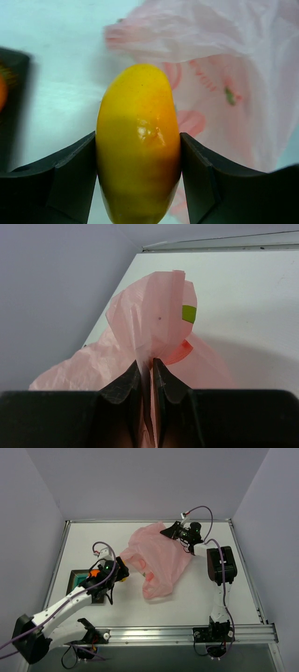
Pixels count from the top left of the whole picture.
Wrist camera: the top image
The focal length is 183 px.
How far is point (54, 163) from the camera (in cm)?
8.1
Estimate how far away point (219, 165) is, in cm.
7.8
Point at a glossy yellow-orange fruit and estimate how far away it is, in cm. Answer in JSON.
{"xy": [137, 145], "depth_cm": 10.4}
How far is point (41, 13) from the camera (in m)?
0.250
